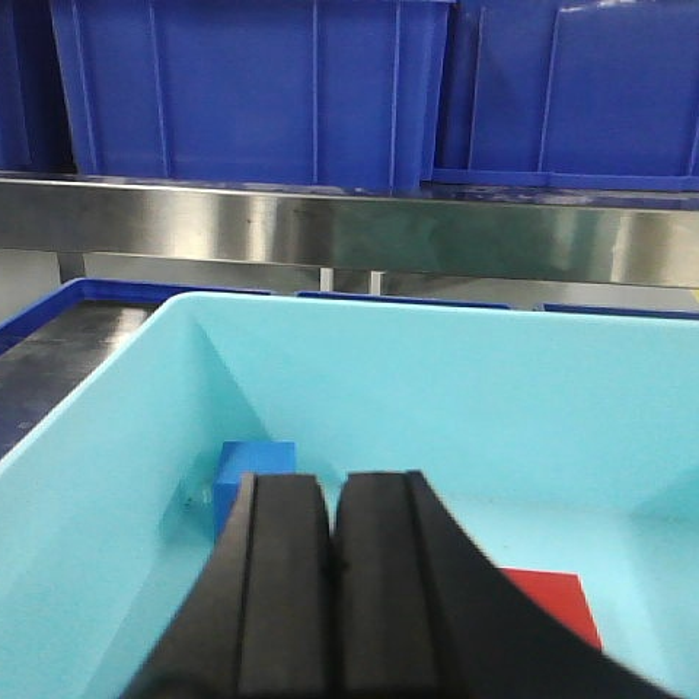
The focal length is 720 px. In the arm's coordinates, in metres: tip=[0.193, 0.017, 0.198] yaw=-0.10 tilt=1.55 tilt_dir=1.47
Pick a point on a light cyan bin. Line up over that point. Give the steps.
Light cyan bin: at (51, 495)
Spot straight below the gripper: (330, 504)
Gap right in the picture ≈ -0.091 m
Gap up in the picture ≈ 0.100 m
Picture right, in the arm's axes = (cos(yaw), sin(yaw)) = (cos(-0.10), sin(-0.10)) = (0.995, -0.100)
Picture up, in the arm's axes = (-sin(yaw), cos(yaw)) = (0.100, 0.995)
Move = gap right · picture right + gap up · picture up = -0.091 · (0.995, -0.100) + 0.100 · (0.100, 0.995) = (-0.081, 0.109) m
Goal = tip + move = (0.193, 0.017) + (-0.081, 0.109) = (0.112, 0.126) m
Length of the move = √((-0.081)² + 0.109²) = 0.136 m
Lined up before moving (within 0.02 m)? 0.136 ≥ 0.02, so no
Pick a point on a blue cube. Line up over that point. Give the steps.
Blue cube: at (254, 457)
Spot straight below the gripper: (330, 504)
Gap right in the picture ≈ -0.034 m
Gap up in the picture ≈ 0.182 m
Picture right, in the arm's axes = (cos(yaw), sin(yaw)) = (cos(-0.10), sin(-0.10)) = (0.995, -0.100)
Picture up, in the arm's axes = (-sin(yaw), cos(yaw)) = (0.100, 0.995)
Move = gap right · picture right + gap up · picture up = -0.034 · (0.995, -0.100) + 0.182 · (0.100, 0.995) = (-0.016, 0.184) m
Goal = tip + move = (0.193, 0.017) + (-0.016, 0.184) = (0.177, 0.201) m
Length of the move = √((-0.016)² + 0.184²) = 0.185 m
Lined up before moving (within 0.02 m)? 0.185 ≥ 0.02, so no
